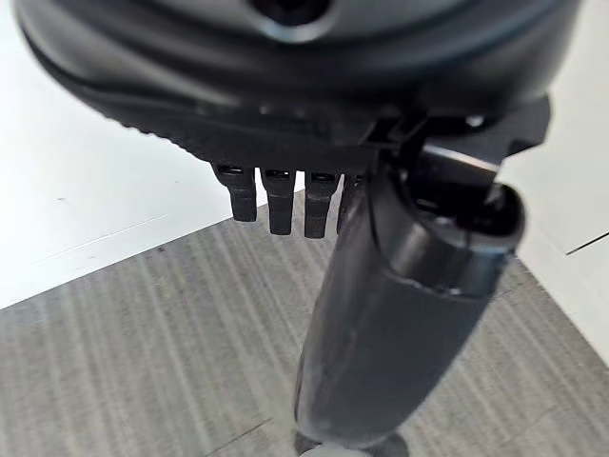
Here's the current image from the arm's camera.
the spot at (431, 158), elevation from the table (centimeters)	57.7
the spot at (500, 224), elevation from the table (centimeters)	57.3
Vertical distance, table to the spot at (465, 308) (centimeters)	56.3
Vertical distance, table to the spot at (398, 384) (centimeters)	53.9
